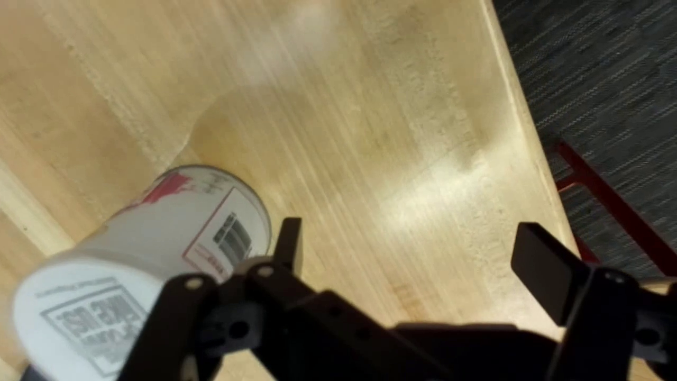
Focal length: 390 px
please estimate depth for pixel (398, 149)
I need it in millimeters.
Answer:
Maybe 193 mm.
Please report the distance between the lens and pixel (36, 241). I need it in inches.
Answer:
The depth is 9.4 in.
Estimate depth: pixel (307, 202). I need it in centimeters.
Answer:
Roughly 21.0 cm from the viewpoint.
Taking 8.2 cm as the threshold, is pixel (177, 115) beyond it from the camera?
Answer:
yes
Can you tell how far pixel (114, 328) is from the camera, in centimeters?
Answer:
I'd estimate 13.9 cm.
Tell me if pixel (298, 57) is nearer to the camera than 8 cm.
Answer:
no
